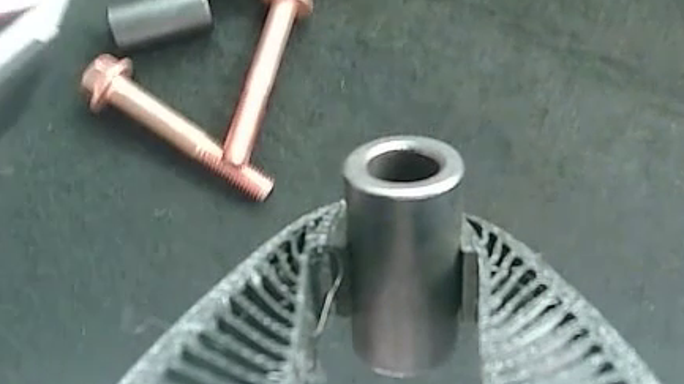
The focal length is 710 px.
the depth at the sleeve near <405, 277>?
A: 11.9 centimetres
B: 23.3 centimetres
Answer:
A
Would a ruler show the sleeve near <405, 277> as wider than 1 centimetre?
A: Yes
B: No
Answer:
A
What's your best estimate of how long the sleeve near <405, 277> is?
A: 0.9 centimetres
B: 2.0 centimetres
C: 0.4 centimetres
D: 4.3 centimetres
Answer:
D
